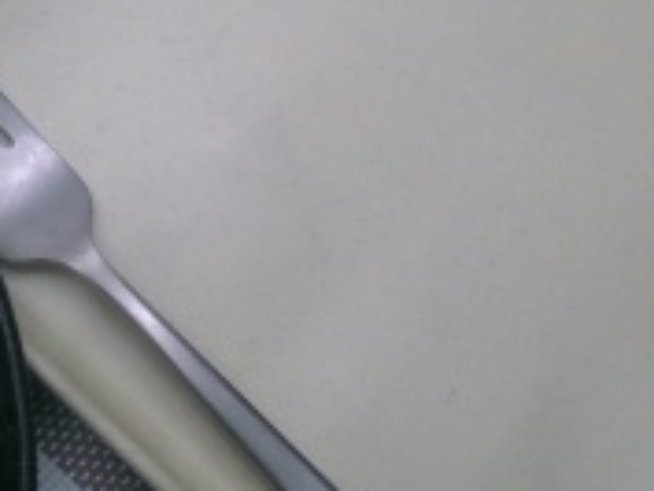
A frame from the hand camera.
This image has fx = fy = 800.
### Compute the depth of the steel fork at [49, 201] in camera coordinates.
around 153 millimetres

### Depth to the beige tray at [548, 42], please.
around 199 millimetres

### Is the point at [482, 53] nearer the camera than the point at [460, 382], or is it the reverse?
the point at [460, 382]

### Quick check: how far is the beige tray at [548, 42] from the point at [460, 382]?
around 87 millimetres

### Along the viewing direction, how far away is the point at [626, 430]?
around 171 millimetres

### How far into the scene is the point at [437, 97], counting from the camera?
around 186 millimetres

